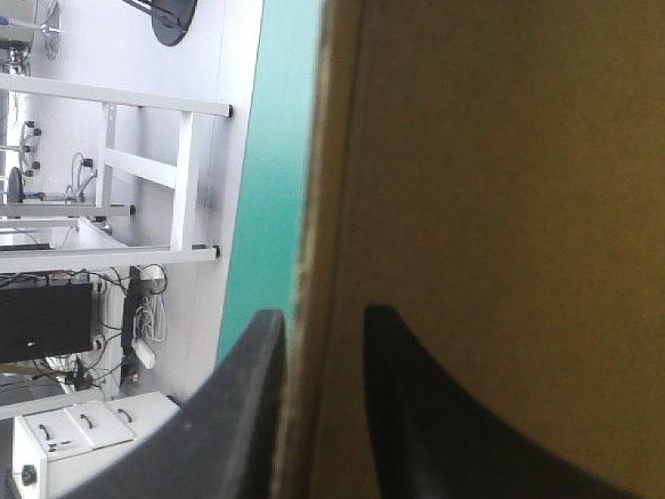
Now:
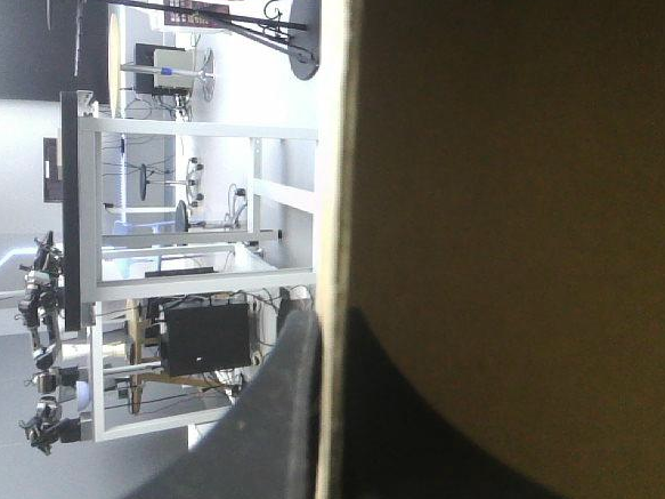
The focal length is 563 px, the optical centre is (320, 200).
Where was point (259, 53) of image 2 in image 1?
[117, 10]
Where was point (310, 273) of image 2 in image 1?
[167, 251]
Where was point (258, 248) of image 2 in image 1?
[105, 224]
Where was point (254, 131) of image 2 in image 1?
[110, 95]
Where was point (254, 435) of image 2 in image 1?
on the gripper
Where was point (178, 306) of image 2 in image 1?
[7, 286]
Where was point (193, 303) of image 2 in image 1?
[26, 282]
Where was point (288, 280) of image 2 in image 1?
[139, 259]
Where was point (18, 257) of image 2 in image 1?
out of view
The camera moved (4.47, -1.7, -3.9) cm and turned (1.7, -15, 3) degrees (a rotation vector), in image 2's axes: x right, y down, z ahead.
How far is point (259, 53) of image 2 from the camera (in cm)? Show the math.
Same point in image 1: (117, 10)
Lens distortion: small
With the camera's turn undone = (117, 10) rotated by (-1.7, 15, -3) degrees = (265, 45)
Parallax in y = 45 - 53 = -8 px, too small to triangulate
Estimated depth ≈ 322.8 cm
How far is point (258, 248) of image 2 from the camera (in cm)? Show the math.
Same point in image 1: (105, 224)
Lens distortion: small
With the camera's turn undone = (105, 224) rotated by (-1.7, 15, -3) degrees = (263, 246)
Parallax in x = 263 - 258 = 5 px, too small to triangulate
Estimated depth ≈ 316.3 cm
